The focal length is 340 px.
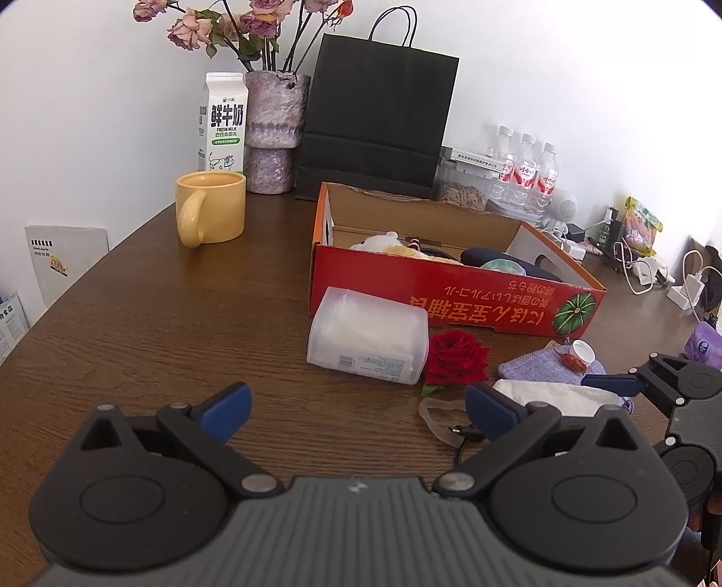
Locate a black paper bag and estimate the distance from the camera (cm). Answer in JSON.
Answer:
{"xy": [379, 118], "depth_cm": 54.3}

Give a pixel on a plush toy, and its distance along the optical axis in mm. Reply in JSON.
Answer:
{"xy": [384, 242], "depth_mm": 349}

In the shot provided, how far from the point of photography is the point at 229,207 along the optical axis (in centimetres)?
38.8

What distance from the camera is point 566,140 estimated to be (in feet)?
2.111

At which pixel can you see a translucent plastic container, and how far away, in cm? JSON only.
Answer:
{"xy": [368, 337], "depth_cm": 23.3}

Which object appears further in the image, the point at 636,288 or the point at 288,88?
the point at 636,288

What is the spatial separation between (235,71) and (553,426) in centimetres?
77.7

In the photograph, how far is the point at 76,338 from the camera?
8.45 inches

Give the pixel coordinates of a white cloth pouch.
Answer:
[551,395]

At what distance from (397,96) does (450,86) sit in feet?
0.325

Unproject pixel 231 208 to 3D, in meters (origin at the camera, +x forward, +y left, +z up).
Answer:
(0.393, 0.160, 0.117)

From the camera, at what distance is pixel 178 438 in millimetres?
71

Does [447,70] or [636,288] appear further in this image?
[636,288]

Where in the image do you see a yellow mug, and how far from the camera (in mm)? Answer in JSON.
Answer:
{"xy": [210, 212], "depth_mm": 373}

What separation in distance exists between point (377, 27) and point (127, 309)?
671 mm

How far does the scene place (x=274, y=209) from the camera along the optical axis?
0.545 metres

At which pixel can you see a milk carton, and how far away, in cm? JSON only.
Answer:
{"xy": [224, 122], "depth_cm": 48.0}

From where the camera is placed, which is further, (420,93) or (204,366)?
(420,93)

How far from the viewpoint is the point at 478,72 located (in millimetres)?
573

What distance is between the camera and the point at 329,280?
11.12 inches

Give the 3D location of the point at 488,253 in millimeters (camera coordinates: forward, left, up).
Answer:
(419, -171, 64)

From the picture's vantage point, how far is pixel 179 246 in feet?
1.256

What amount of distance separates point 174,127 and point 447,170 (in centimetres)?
61.0
